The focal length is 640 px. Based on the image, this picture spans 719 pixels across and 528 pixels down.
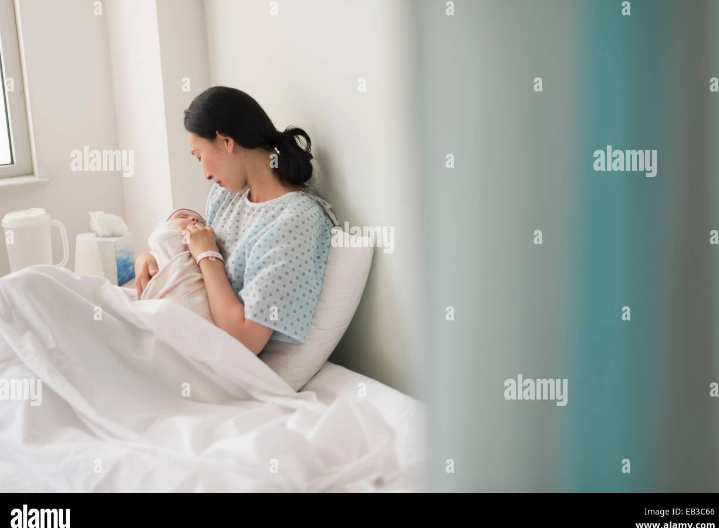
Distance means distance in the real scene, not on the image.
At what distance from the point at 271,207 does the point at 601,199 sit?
108 centimetres

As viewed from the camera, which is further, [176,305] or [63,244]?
[63,244]

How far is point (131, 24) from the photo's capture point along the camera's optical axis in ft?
6.81

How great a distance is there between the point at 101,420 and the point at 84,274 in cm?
97

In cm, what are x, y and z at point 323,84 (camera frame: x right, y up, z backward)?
(-8, 40, -144)

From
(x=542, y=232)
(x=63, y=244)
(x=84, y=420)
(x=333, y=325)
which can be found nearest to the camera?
(x=542, y=232)

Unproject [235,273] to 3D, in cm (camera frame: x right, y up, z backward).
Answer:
(-27, -2, -140)

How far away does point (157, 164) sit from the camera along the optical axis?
6.76 feet

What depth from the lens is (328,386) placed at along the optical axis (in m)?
1.31

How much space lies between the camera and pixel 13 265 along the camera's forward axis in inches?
77.1

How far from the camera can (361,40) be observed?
4.17ft

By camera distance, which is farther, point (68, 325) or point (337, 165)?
point (337, 165)

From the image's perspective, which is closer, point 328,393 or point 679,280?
point 679,280

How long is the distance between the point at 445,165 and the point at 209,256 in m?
1.06

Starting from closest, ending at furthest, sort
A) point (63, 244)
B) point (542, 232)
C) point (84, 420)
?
point (542, 232), point (84, 420), point (63, 244)

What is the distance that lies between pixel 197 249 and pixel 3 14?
1380mm

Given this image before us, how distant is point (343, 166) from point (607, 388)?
1065mm

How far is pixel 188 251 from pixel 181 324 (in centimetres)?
28

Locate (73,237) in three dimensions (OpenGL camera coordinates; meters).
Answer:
(-1.06, 0.10, -2.36)

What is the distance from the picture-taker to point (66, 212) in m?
2.34

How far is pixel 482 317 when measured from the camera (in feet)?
1.34

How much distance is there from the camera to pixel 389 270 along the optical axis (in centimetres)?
130

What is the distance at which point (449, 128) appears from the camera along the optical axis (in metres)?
0.39
